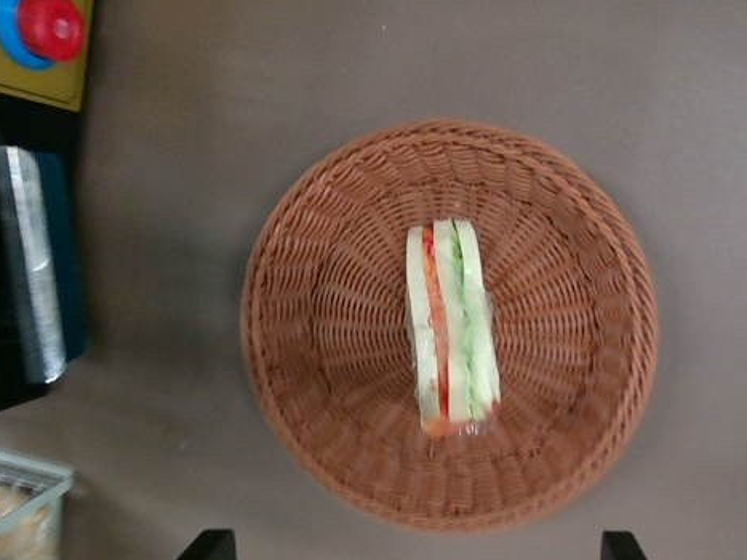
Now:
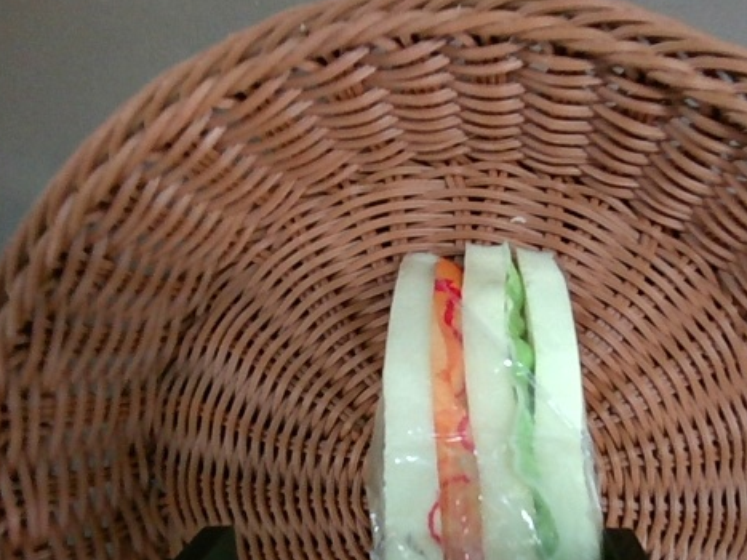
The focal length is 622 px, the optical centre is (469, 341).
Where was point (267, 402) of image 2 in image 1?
[359, 298]
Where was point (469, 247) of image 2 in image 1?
[435, 222]
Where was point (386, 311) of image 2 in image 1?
[404, 252]
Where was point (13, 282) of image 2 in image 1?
[259, 258]
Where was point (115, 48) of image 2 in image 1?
[271, 148]
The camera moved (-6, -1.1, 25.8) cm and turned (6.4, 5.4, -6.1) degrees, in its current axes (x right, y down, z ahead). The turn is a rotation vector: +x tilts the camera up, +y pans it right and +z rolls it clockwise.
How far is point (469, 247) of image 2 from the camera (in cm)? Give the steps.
Same point in image 1: (435, 222)
Lens distortion: small
Corrected for the turn = (435, 222) rotated by (-6.4, -5.4, 6.1) degrees = (386, 286)
Parallax in x = 386 - 469 = -83 px
Pixels from centre = 386 - 469 = -83 px
Depth = (focal length * move right - pixels from centre * move ahead) / parallax = (622 * (-6) - (-83) * 25.8) / (-83) = (-3732 - (-2141.4)) / (-83) = -1590.6 / (-83) = 19.2 cm
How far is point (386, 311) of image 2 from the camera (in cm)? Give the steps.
Same point in image 1: (404, 252)
Lens distortion: small
Corrected for the turn = (404, 252) rotated by (-6.4, -5.4, 6.1) degrees = (351, 312)
Parallax in x = 351 - 386 = -35 px
Pixels from centre = 351 - 469 = -118 px
Depth = (focal length * move right - pixels from centre * move ahead) / parallax = (622 * (-6) - (-118) * 25.8) / (-35) = (-3732 - (-3044.4)) / (-35) = -687.6 / (-35) = 19.6 cm
